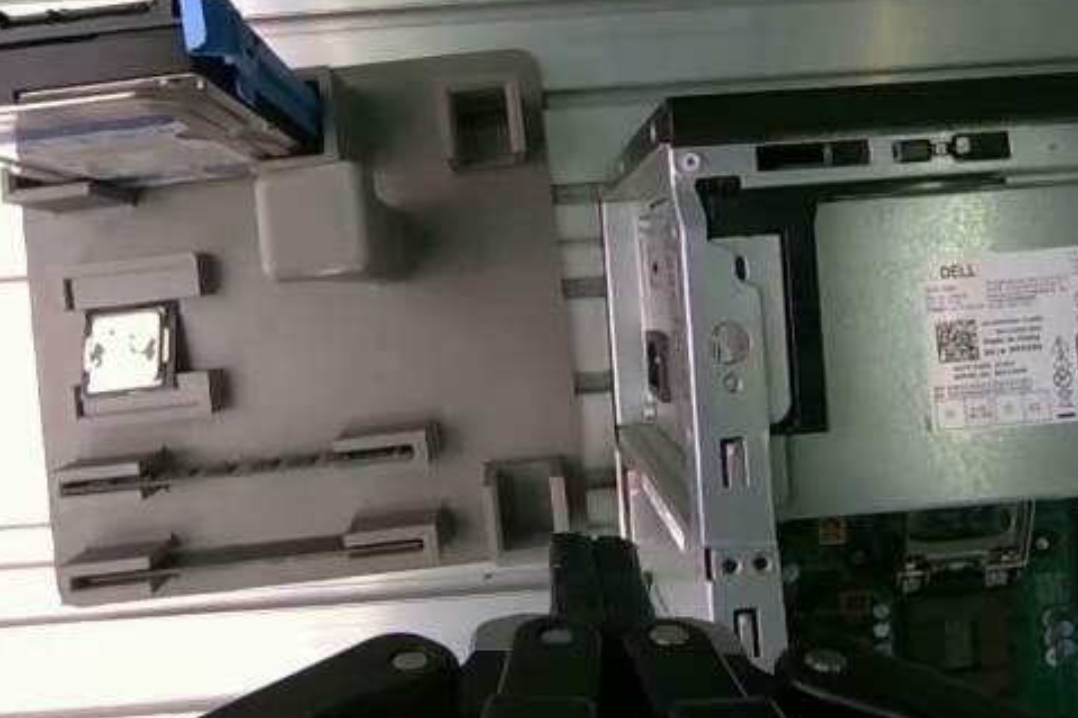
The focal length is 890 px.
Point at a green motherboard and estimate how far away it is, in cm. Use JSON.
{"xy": [982, 633], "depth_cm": 34.8}
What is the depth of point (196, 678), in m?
0.363
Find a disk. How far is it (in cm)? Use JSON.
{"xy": [70, 115], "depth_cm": 23.8}
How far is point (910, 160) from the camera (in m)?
0.207
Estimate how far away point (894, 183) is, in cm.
21.1
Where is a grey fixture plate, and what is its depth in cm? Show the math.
Pixel: (309, 386)
Endpoints: (38, 351), (562, 300)
Size in pixels = sqrt((562 - 38)^2 + (351 - 300)^2) = 526 px
Physical size: about 21.4 cm
Depth = focal length * physical size / size in pixels = 890 * 21.4 / 526 = 36.2 cm
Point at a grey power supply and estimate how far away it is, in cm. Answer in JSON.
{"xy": [1027, 338], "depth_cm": 21.5}
